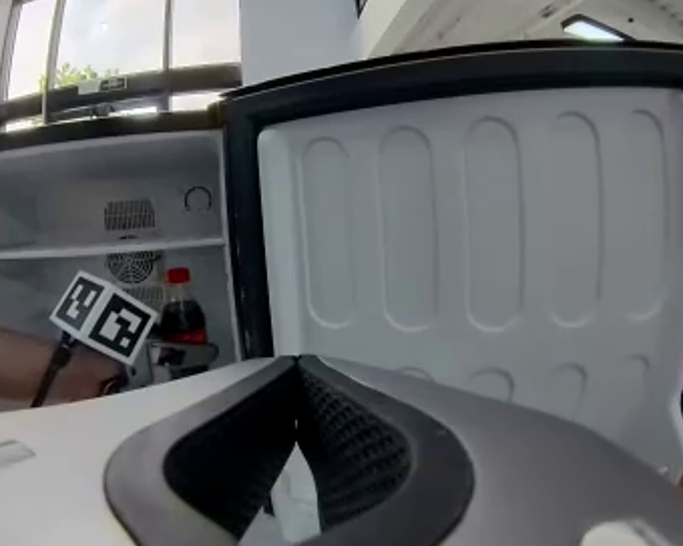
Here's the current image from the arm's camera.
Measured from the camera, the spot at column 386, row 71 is 18.0 cm away.
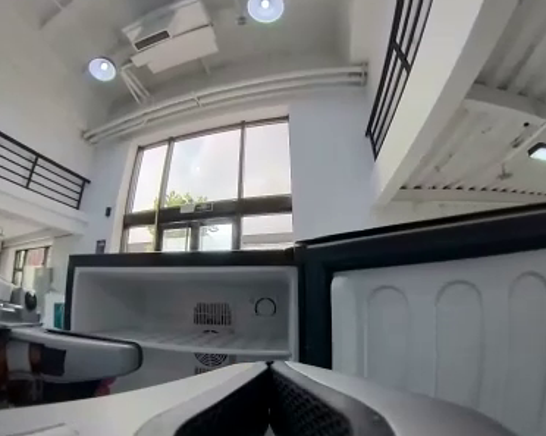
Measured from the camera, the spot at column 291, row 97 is 391.3 cm away.
